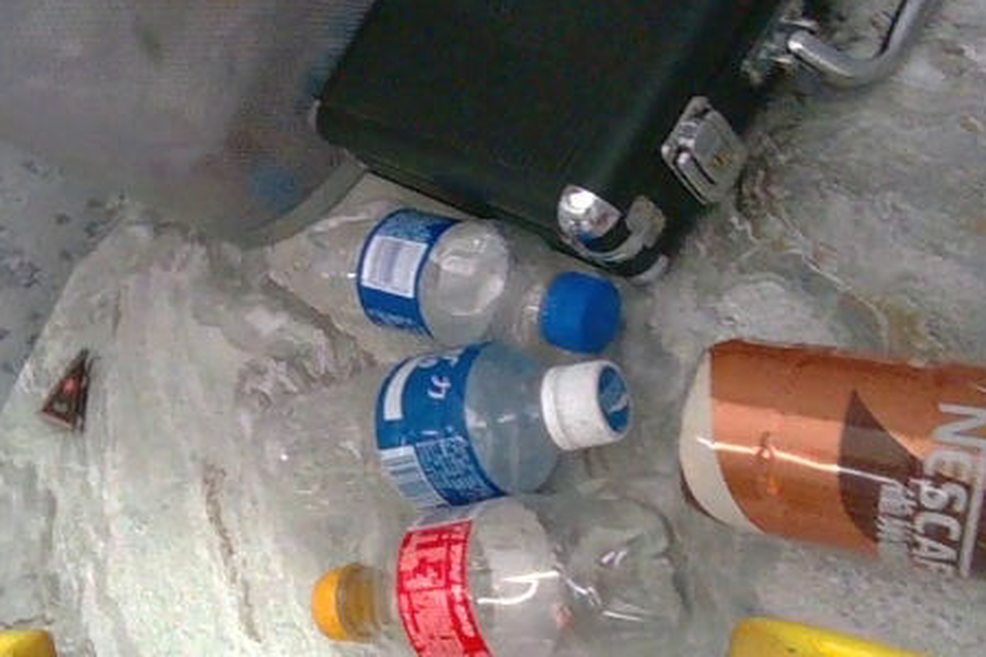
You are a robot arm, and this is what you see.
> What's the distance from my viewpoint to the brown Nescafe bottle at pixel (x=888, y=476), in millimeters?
215 millimeters
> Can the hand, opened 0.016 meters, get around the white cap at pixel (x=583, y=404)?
no
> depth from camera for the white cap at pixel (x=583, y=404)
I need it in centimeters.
29.8 centimeters
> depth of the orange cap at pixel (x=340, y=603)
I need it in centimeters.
34.3 centimeters
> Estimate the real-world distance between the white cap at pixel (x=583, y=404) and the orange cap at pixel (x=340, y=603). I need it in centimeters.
12.8 centimeters
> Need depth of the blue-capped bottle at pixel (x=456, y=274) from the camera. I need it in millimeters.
354 millimeters
